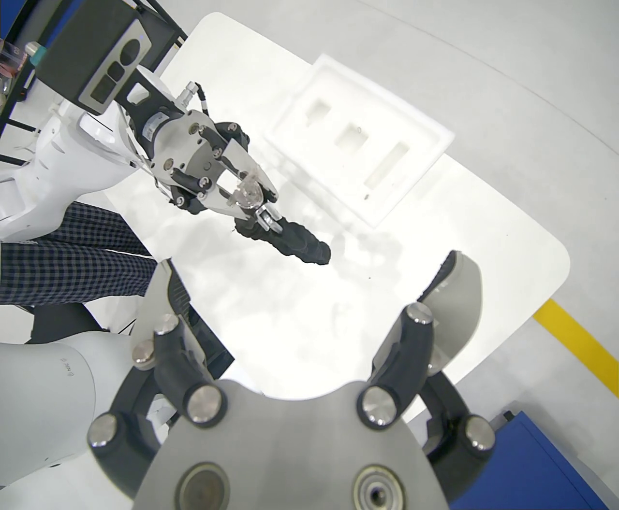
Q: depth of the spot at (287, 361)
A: Around 0.483 metres.
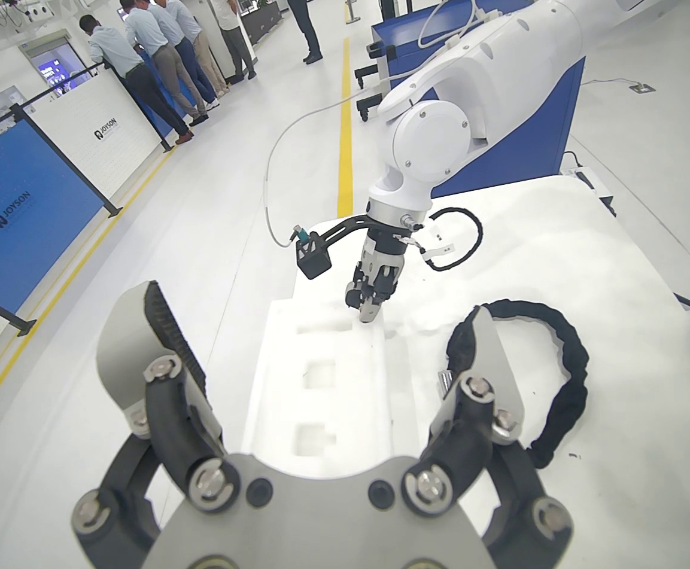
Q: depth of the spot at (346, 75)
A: Around 3.448 metres.
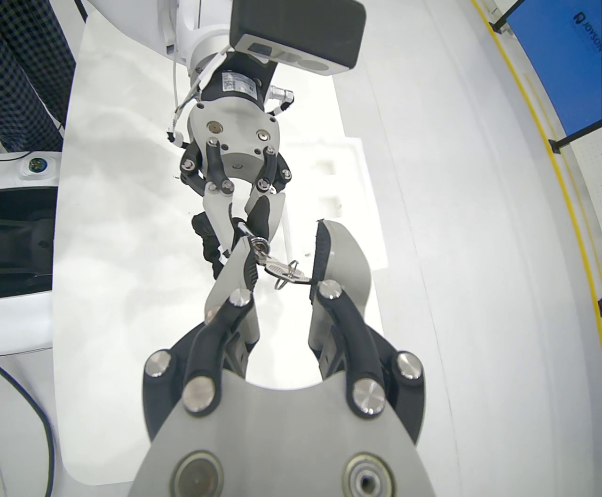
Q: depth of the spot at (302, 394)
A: Around 0.059 metres.
